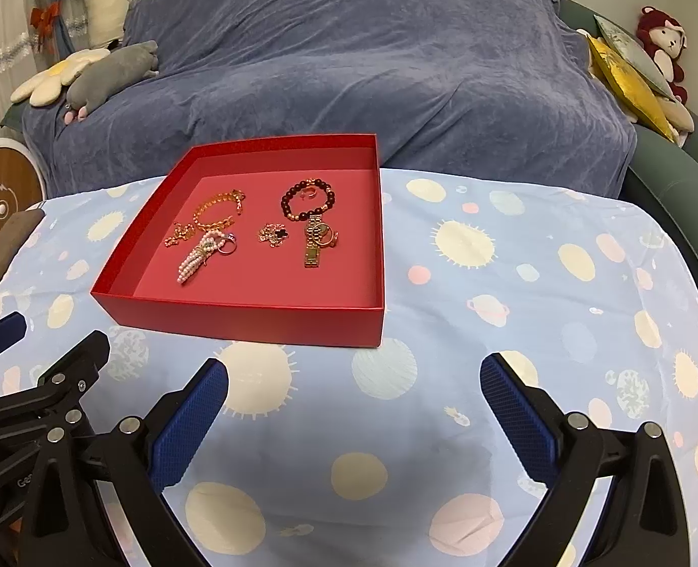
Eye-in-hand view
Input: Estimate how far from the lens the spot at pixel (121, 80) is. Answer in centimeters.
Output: 75.2cm.
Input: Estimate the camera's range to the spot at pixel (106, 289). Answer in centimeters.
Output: 21.6cm.
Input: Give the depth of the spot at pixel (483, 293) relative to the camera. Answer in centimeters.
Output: 25.7cm.
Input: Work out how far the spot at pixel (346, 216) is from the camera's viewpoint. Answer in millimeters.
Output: 315mm.
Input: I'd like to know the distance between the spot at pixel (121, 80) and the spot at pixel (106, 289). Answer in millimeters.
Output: 1147mm.
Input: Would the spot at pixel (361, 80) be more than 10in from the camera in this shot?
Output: Yes.
